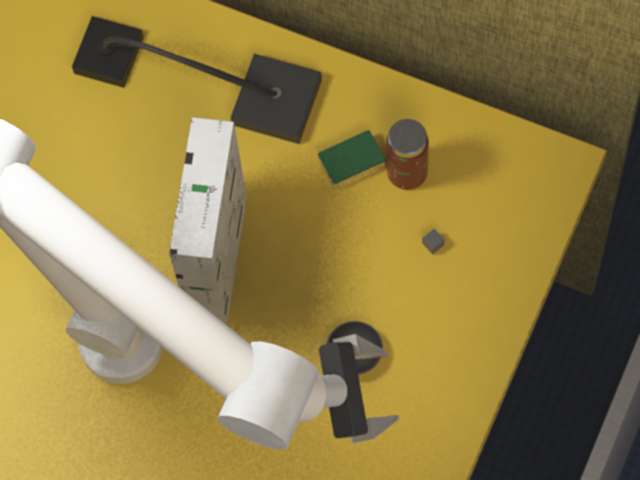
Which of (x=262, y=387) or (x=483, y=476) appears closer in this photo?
(x=262, y=387)

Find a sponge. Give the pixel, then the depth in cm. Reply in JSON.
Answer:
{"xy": [351, 160], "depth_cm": 333.1}

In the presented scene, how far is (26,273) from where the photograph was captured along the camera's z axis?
3315 millimetres

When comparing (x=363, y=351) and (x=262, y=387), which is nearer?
(x=262, y=387)

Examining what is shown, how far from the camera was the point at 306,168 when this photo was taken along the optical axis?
336.1 cm

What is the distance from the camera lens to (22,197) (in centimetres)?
271.8

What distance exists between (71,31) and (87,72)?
9.0cm

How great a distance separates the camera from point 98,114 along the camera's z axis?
3.406 meters

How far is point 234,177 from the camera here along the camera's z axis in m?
3.170

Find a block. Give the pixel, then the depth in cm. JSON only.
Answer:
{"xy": [433, 241], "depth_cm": 328.5}

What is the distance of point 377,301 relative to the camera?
328.0cm

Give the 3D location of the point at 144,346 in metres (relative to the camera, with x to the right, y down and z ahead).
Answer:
(-0.255, 0.155, 3.230)

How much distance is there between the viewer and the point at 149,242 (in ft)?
10.913

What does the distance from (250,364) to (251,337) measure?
1.909ft

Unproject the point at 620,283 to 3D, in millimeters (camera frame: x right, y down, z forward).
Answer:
(572, 83, 4238)

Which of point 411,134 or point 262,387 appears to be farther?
point 411,134

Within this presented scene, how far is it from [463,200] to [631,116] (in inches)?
12.95

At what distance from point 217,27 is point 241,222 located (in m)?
0.335

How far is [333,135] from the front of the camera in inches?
133.04
